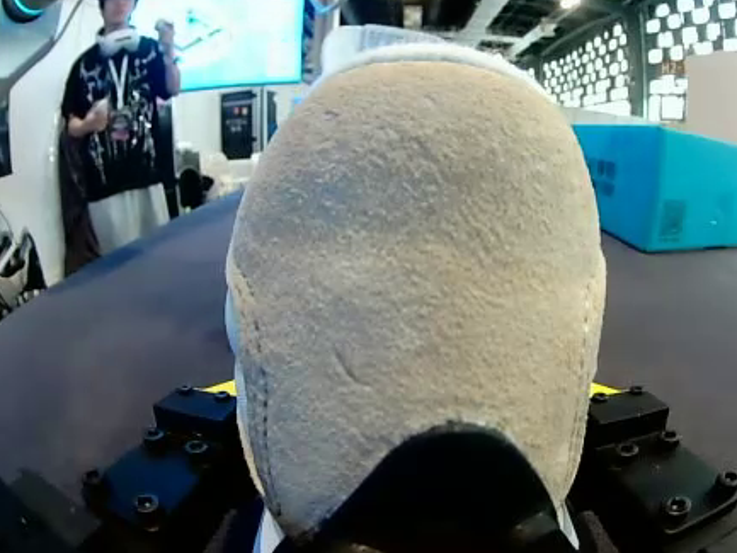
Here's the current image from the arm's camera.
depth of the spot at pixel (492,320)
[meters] 0.051 meters
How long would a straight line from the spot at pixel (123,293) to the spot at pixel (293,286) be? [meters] 0.296 meters
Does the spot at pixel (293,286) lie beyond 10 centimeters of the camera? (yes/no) no
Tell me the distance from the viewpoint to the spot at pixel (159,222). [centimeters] 132.3 centimeters
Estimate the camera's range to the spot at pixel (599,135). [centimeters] 36.9 centimeters
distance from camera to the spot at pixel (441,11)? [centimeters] 571.9 centimeters
